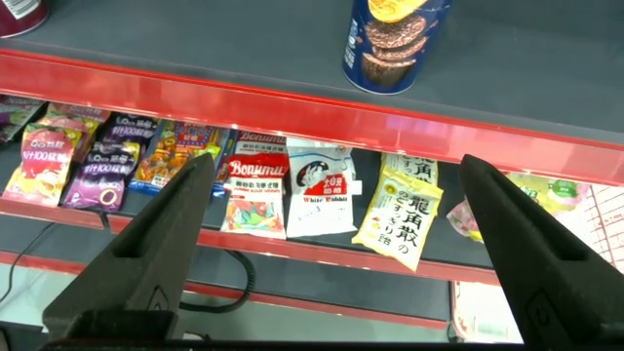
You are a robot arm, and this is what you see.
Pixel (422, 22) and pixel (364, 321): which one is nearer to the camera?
pixel (422, 22)
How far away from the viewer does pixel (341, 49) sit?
29.7cm
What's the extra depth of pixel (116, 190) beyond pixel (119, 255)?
56.6cm
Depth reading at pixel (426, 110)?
27.3cm
